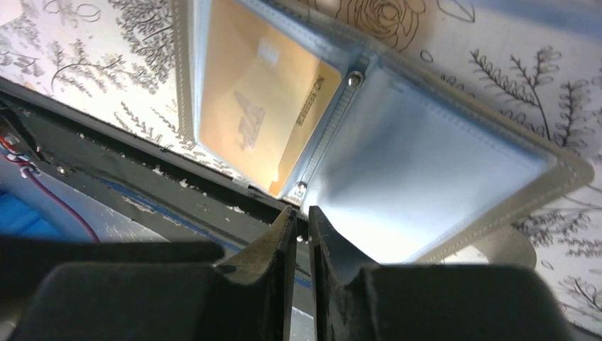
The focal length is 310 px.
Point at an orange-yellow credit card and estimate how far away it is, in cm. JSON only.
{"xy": [270, 85], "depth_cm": 11.9}
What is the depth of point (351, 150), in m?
0.128
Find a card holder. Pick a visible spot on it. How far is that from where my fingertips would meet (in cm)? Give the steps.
Where the fingertips would meet: pixel (302, 211), depth ~ 14.9 cm
Card holder: pixel (346, 131), depth ~ 12.3 cm
Ahead = object depth - fingertip depth = 12.3 - 14.9 = -2.6 cm
Right of the fingertips ~ 1.8 cm
Down from the fingertips ~ -3.5 cm
Distance = sqrt(ahead**2 + right**2 + down**2) = sqrt((-2.6)**2 + 1.8**2 + (-3.5)**2) = 4.7 cm
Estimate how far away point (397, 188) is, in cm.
13.0
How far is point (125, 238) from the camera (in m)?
0.430
